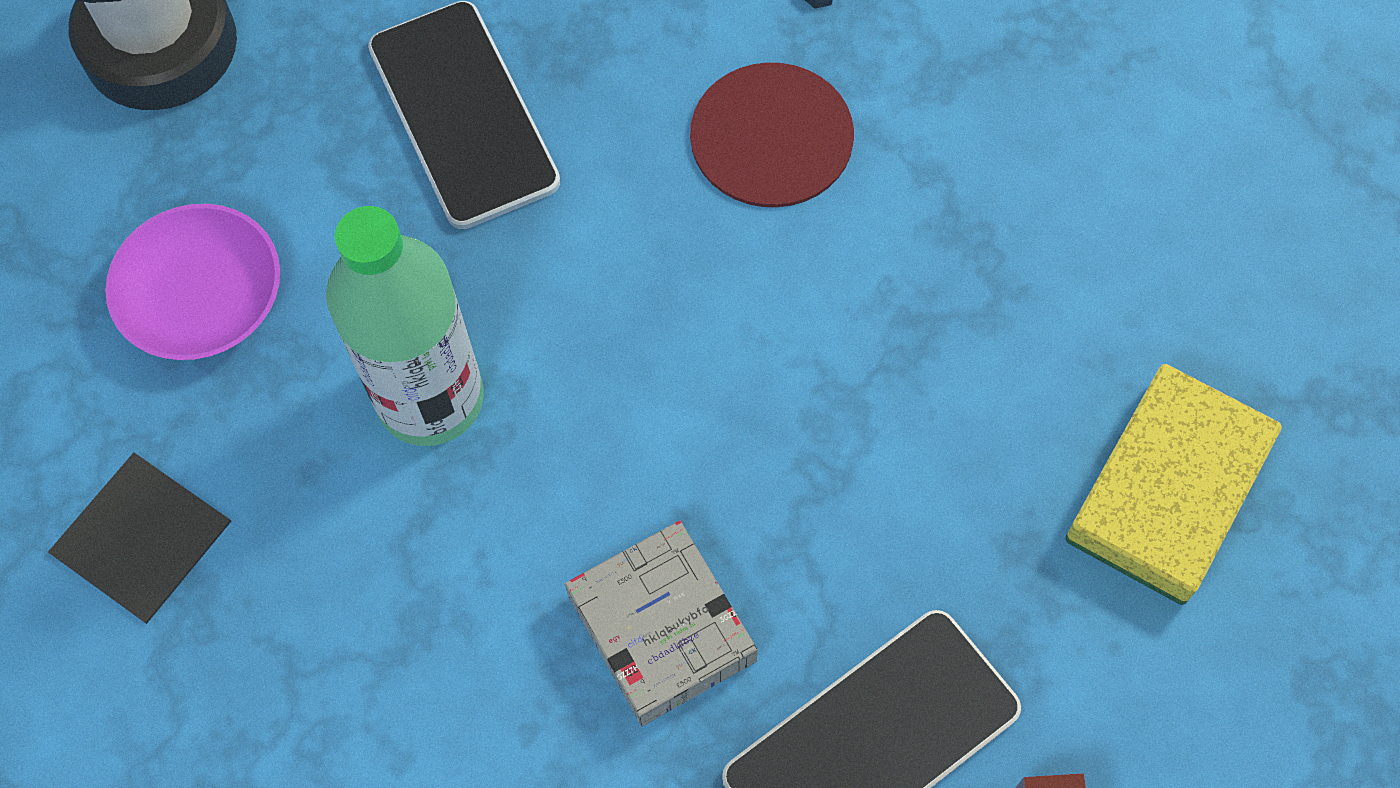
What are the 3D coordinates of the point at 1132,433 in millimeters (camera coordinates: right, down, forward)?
(236, 22, 992)

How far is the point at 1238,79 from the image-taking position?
1.11 metres

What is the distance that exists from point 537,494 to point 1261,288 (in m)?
0.43

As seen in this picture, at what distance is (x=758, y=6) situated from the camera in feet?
3.72

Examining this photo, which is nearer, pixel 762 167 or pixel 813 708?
pixel 813 708

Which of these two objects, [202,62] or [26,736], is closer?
[26,736]

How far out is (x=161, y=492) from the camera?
101.2 cm

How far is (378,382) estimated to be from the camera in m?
0.95

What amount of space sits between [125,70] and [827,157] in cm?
42.1

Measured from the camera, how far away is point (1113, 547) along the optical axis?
3.176 feet

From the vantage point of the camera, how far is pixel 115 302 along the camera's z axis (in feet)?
3.42

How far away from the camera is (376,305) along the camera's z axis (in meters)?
0.88

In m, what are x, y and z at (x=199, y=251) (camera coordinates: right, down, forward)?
(-0.294, -0.084, 1.069)

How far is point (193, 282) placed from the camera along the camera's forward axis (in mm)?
1061

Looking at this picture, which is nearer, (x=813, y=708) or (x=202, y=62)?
(x=813, y=708)

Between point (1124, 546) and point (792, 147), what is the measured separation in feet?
1.02

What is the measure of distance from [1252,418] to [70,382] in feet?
2.18
